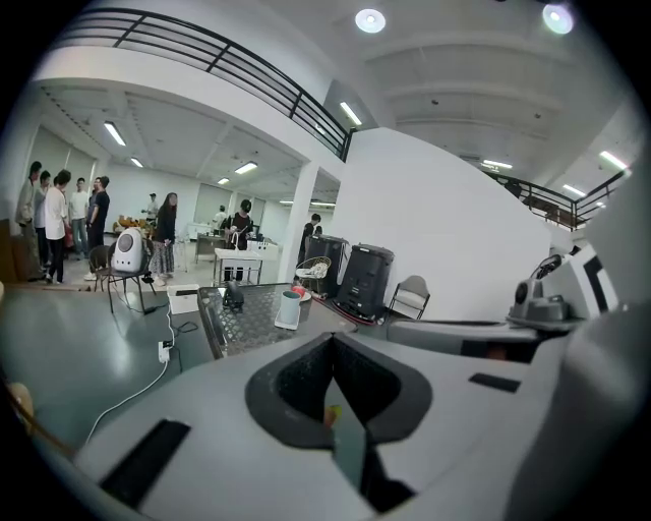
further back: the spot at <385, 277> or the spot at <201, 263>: the spot at <201, 263>
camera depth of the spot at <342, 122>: 403 centimetres
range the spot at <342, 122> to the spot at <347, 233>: 407 centimetres
